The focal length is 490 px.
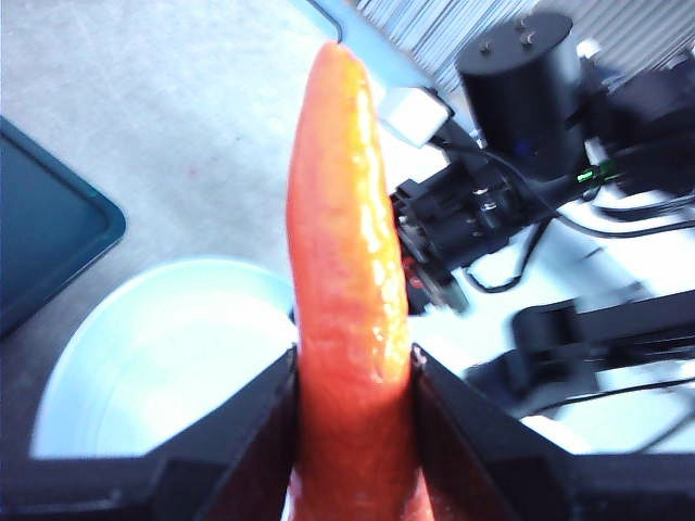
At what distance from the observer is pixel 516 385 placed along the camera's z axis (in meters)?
0.40

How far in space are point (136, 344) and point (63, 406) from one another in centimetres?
5.9

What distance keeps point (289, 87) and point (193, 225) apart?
31.2 cm

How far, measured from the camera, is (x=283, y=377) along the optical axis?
109 mm

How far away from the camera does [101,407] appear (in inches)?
12.12

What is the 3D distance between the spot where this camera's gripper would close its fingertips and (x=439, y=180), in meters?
0.23

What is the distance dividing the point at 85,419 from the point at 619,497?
12.42 inches

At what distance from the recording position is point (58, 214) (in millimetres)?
365

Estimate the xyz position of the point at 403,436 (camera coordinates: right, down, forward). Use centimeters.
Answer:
(1.1, 4.0, 11.3)

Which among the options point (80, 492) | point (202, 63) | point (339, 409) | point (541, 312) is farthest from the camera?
point (202, 63)

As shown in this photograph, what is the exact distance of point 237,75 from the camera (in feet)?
2.01

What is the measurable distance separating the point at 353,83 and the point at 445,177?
0.23 metres

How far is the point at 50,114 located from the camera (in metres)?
0.42

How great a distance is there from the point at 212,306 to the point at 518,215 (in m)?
0.24

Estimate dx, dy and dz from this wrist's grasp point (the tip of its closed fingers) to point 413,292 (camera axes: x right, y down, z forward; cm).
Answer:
(4.4, -0.3, 24.0)

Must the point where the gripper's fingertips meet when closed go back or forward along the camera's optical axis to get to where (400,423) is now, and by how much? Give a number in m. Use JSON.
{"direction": "back", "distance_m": 0.020}

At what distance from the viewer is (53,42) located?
463 millimetres

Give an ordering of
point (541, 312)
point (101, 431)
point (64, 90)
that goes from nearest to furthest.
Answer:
point (101, 431), point (541, 312), point (64, 90)

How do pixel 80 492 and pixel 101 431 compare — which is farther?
pixel 101 431

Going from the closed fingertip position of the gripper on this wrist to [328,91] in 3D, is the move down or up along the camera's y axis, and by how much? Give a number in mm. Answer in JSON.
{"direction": "up", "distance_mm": 68}

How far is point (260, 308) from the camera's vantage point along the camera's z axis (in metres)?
0.41

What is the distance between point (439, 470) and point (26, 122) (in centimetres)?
43.7

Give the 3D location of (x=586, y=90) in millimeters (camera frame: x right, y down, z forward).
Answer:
(132, -97, 283)

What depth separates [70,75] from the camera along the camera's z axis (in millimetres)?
452

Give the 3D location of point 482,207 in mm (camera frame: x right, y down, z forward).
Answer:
(83, -35, 324)

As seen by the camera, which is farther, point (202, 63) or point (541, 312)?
point (202, 63)

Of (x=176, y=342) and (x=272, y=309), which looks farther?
(x=272, y=309)
